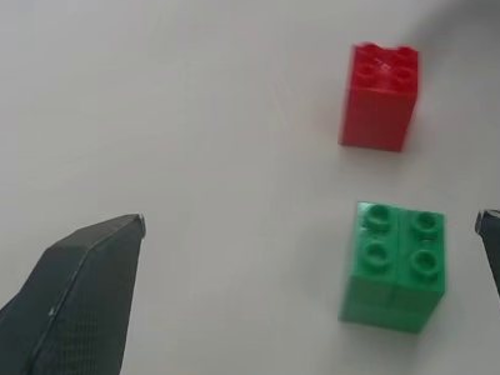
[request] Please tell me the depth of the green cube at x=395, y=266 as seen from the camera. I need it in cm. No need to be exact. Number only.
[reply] 17
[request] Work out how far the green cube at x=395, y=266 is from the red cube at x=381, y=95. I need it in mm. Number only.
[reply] 87
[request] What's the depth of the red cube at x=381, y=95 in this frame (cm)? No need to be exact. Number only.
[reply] 22
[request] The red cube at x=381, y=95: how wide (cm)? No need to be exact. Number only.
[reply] 3
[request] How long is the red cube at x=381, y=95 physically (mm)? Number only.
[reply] 48
